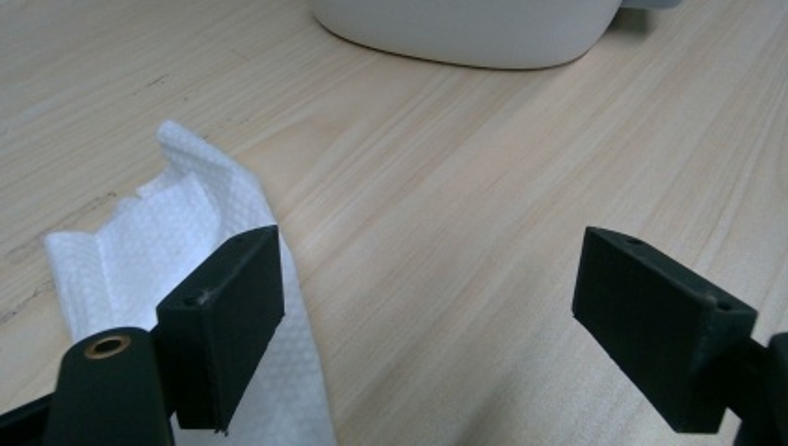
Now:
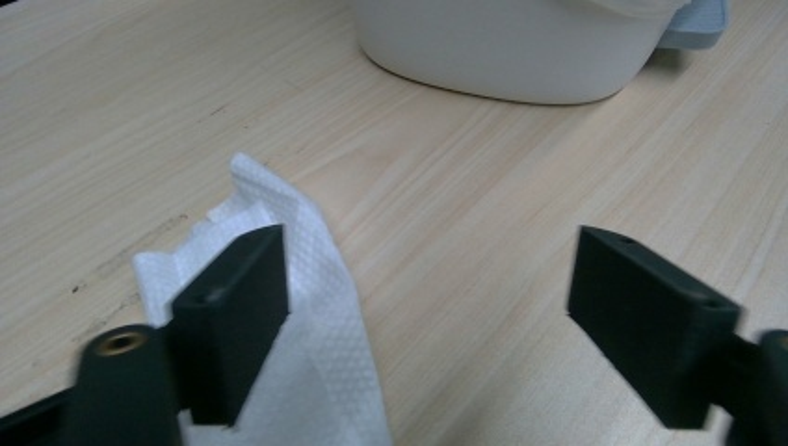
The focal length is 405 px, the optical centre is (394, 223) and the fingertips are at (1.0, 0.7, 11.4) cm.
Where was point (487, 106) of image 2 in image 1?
[446, 72]
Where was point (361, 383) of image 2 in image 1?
[300, 367]
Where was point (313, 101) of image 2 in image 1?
[260, 70]
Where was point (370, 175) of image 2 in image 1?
[319, 146]
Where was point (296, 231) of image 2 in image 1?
[230, 204]
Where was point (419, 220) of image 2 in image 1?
[370, 190]
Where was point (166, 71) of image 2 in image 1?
[99, 41]
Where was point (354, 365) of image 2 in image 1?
[291, 347]
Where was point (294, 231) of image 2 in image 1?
[228, 204]
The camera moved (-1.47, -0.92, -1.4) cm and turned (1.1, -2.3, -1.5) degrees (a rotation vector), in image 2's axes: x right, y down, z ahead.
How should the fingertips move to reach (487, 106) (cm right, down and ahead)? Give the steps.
In image 1: (446, 72)
Lens distortion: small
With the camera's turn undone = (446, 72) rotated by (-1.1, 2.3, 1.5) degrees = (466, 82)
Shift in y = 82 - 106 = -24 px
Pixels from centre = 82 - 223 = -141 px
Depth = (focal length × move down - pixels from centre × move ahead) / shift = (405 × (-0.92) - (-141) × (-1.4)) / (-24) = (-372.6 - 197.4) / (-24) = -570 / (-24) = 23.8 cm
Right of the camera = (x - centre x) × depth / focal length = (487 - 394) × 23.8 / 405 = 5.5 cm
Down from the camera = (y - centre y) × depth / focal length = (106 - 223) × 23.8 / 405 = -6.9 cm
Offset = (right, down, depth) - fingertips = (5.5, -6.9, 23.8) - (1.0, 0.7, 11.4) = (4.5, -7.6, 12.4) cm
Would closing now pinch that exact spot? no
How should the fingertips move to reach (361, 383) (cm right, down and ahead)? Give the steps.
In image 1: (300, 367)
Lens distortion: small
With the camera's turn undone = (300, 367) rotated by (-1.1, 2.3, 1.5) degrees = (313, 372)
Shift in x = 313 - 361 = -48 px
Pixels from centre = 313 - 394 = -81 px
Depth = (focal length × move right - pixels from centre × move ahead) / shift = (405 × (-1.47) - (-81) × (-1.4)) / (-48) = (-595.35 - 113.4) / (-48) = -708.75 / (-48) = 14.8 cm
Right of the camera = (x - centre x) × depth / focal length = (361 - 394) × 14.8 / 405 = -1.2 cm
Down from the camera = (y - centre y) × depth / focal length = (383 - 223) × 14.8 / 405 = 5.8 cm
Offset = (right, down, depth) - fingertips = (-1.2, 5.8, 14.8) - (1.0, 0.7, 11.4) = (-2.2, 5.1, 3.4) cm
Would closing now pinch that exact spot? no
